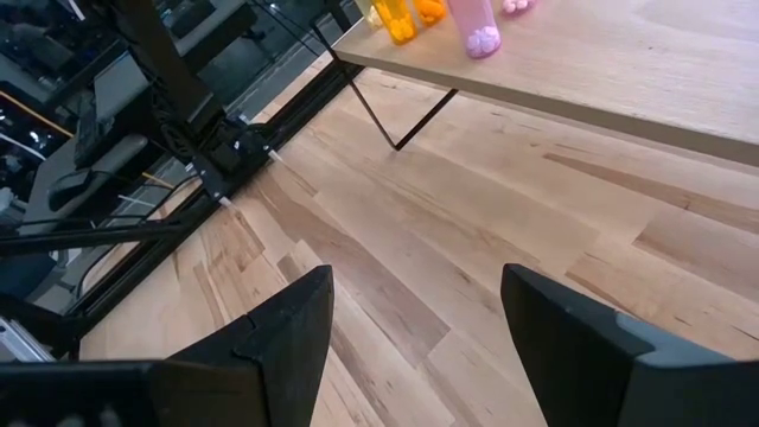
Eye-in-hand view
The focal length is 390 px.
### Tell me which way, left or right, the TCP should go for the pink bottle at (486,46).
That's right.

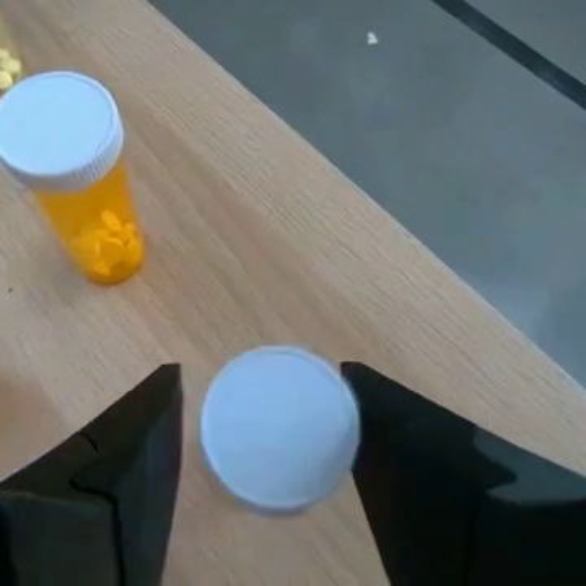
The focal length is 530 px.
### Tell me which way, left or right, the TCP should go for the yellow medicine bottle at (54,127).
That's left.

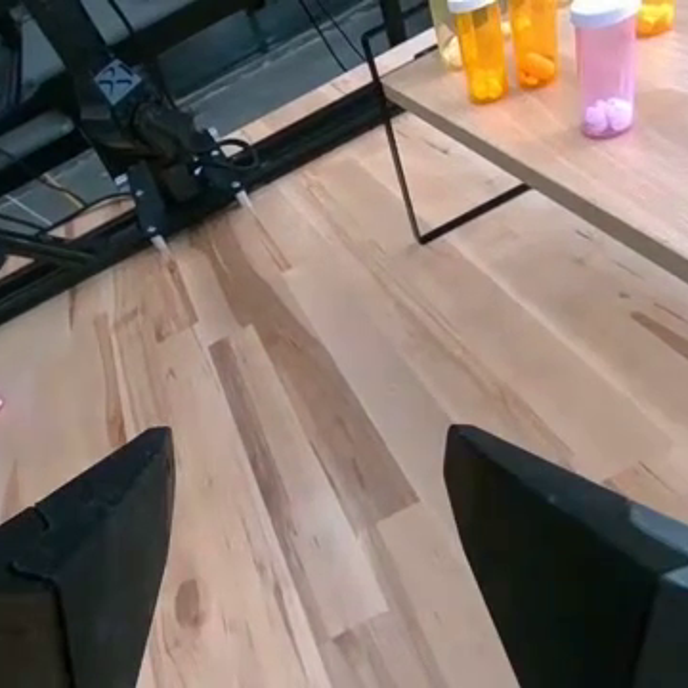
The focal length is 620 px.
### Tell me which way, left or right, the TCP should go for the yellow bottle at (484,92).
That's right.

